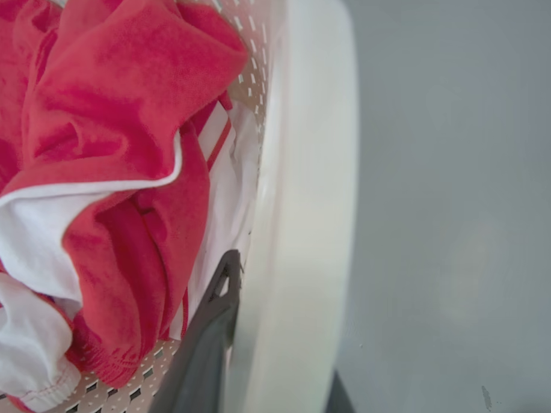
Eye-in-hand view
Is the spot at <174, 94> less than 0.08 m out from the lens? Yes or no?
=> no
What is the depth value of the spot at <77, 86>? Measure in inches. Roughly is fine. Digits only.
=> 4
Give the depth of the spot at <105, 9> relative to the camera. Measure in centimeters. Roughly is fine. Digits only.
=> 11
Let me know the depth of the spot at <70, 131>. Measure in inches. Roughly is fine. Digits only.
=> 4
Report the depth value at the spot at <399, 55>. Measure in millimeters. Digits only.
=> 180
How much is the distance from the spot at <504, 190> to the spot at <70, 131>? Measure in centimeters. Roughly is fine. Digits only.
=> 22
